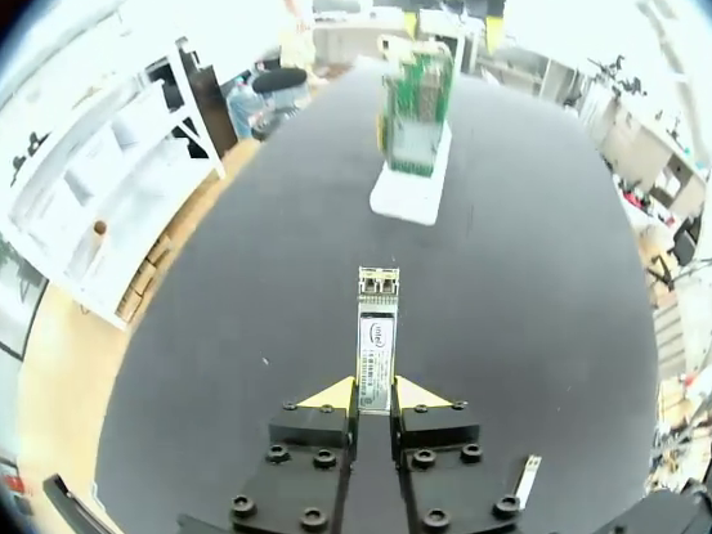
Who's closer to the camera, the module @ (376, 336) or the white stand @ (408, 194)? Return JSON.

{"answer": "module"}

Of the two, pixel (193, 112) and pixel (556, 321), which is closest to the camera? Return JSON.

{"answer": "pixel (556, 321)"}

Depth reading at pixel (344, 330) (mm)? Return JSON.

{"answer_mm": 248}

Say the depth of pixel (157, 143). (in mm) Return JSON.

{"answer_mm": 1213}

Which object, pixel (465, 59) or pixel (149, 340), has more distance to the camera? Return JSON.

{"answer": "pixel (465, 59)"}

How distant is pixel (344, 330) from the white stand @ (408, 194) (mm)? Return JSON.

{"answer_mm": 187}

